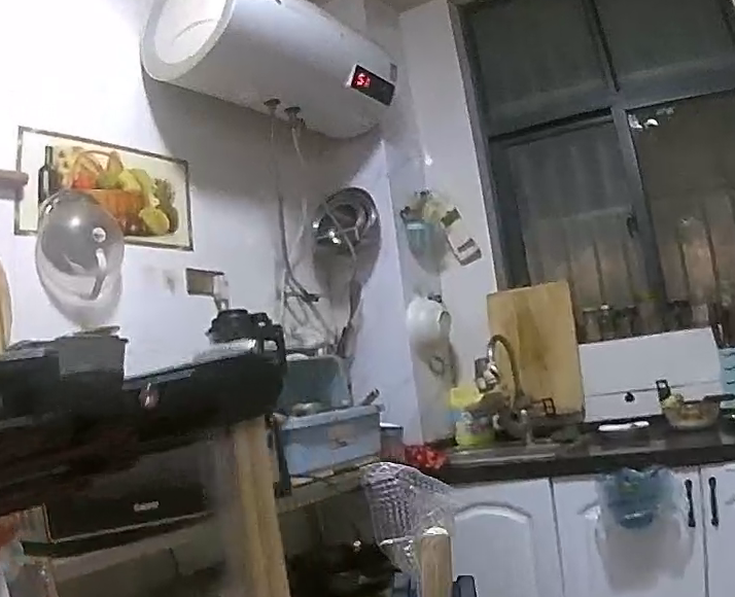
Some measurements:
So which is further, the spot at pixel [494, 412] or the spot at pixel [119, 217]?
The spot at pixel [494, 412]
From the camera's point of view, is the spot at pixel [436, 378] or the spot at pixel [485, 551] farther away?
The spot at pixel [436, 378]
At what distance from the camera does the spot at pixel [525, 321] appear? No need to be exact. Write numbers in words.
Two hundred twenty-three centimetres
Need depth of the spot at pixel [592, 376] from the camera. No need to be exact. Write numbers in words.
Two hundred eleven centimetres
Not the pixel distance, the real one: how far is the spot at pixel [339, 56] from the spot at pixel [436, 378]? No need to be exact. Write numbers in words.
One hundred nineteen centimetres
how far the spot at pixel [485, 551] from the spot at pixel [119, 217]
No need to be exact. Write numbers in words.
One hundred forty centimetres
